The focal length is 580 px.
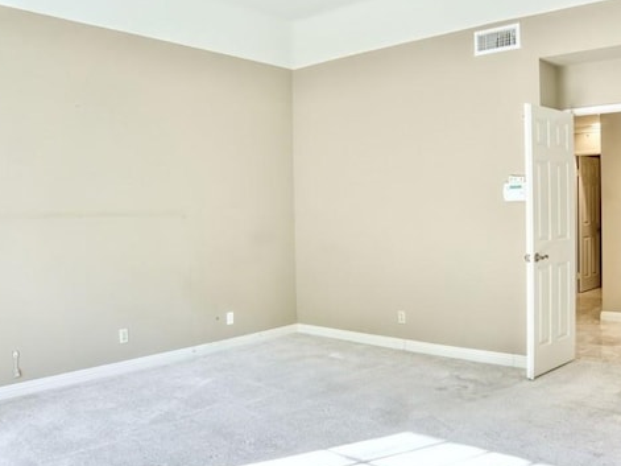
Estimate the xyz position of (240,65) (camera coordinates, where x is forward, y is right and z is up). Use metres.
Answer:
(5.69, -0.68, 1.63)

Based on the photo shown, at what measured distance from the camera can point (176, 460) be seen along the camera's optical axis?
10.1 ft

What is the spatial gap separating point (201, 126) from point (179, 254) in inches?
46.5

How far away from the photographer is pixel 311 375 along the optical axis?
15.1ft

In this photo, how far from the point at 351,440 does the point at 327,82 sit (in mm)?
3787

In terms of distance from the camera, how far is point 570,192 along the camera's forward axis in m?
4.71

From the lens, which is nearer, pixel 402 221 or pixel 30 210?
pixel 30 210

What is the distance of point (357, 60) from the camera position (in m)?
5.65

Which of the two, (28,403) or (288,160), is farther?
(288,160)

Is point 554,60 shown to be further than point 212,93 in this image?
No

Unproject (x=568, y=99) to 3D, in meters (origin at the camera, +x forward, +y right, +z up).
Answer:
(4.75, 2.16, 1.11)

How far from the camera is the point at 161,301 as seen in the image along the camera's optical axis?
201 inches

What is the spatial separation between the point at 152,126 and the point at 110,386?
2.13 metres

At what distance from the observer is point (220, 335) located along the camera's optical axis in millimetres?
5545

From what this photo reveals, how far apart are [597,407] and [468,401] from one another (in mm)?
802

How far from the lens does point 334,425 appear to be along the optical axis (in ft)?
11.5

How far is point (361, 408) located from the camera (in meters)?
3.78

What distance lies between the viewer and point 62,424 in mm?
3660

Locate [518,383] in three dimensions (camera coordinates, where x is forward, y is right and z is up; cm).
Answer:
(419, 152, -109)

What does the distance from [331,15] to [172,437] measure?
13.8 ft

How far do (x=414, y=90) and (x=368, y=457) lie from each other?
133 inches
